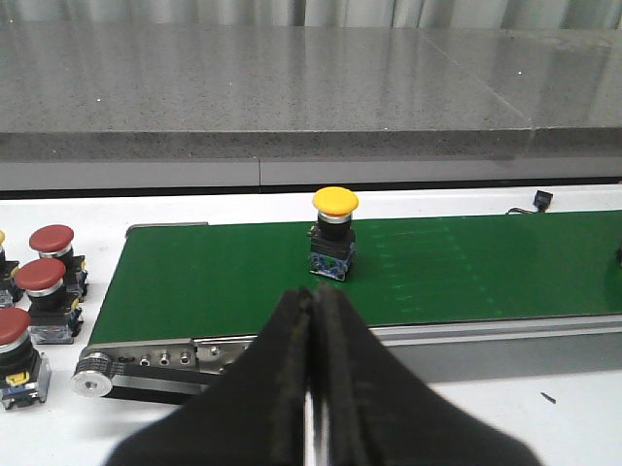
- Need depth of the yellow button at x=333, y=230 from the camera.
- The distance from the camera to the yellow button at x=333, y=230 comes out to 39.3 centimeters.
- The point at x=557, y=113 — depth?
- The distance from the camera to the point at x=557, y=113 comes out to 70.4 centimeters.
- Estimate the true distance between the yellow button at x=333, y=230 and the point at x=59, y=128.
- The 3D distance between the yellow button at x=333, y=230 and the point at x=59, y=128 comes to 40.7 centimeters.
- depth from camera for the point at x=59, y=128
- From the lens, the point at x=59, y=128 is about 59.7 centimeters away.
